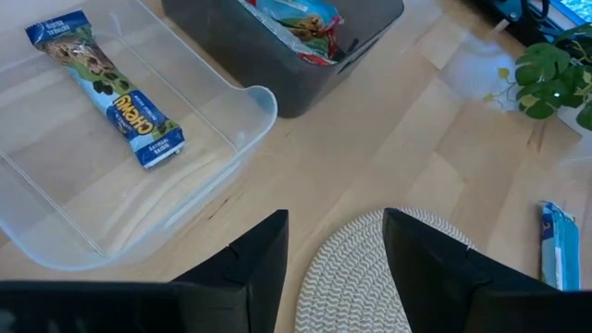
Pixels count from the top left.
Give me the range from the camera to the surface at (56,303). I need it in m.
In camera coordinates, the surface at (56,303) has a depth of 0.037 m.
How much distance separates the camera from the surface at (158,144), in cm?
The camera sees the surface at (158,144) at a depth of 21.5 cm.
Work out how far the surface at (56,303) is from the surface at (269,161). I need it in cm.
distance from the surface at (56,303) to the surface at (269,161) is roughly 22.0 cm
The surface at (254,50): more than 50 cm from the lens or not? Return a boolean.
False
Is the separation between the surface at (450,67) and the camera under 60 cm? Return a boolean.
True
